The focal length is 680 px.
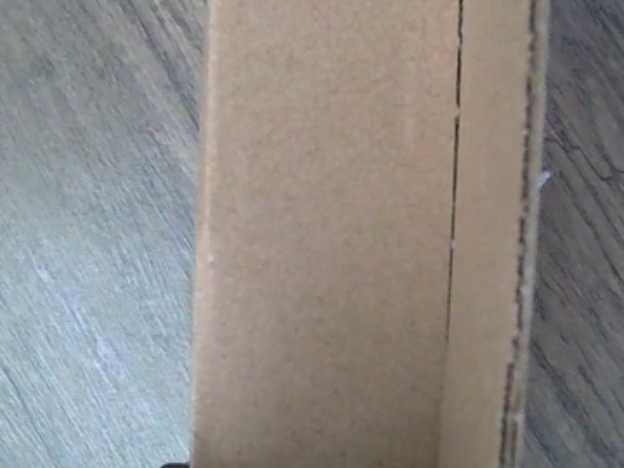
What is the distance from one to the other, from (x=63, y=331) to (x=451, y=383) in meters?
0.177

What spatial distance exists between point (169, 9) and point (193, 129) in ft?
0.128

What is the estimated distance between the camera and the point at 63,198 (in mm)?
221

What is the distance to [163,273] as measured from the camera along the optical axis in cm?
21.8

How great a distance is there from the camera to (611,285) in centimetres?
20.4

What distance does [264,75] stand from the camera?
79mm

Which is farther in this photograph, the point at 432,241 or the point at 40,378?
the point at 40,378

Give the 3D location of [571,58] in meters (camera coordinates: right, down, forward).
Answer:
(0.077, -0.053, 0.204)

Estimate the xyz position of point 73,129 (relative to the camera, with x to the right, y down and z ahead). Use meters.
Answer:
(-0.078, -0.034, 0.221)

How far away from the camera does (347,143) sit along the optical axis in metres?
0.079

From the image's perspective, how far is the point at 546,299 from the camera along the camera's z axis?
206 millimetres

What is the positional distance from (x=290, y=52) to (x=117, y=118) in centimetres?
15.4

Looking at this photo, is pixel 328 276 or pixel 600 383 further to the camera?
pixel 600 383

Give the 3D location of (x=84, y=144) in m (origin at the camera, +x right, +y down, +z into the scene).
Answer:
(-0.074, -0.029, 0.220)

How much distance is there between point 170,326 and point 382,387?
149 mm

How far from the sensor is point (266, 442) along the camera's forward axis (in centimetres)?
8.1

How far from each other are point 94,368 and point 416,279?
0.170 meters

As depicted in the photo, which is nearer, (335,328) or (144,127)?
(335,328)

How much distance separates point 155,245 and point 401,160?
15.3 centimetres

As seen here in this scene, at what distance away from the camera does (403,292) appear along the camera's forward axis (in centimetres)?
7.9

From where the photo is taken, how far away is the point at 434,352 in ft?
0.260
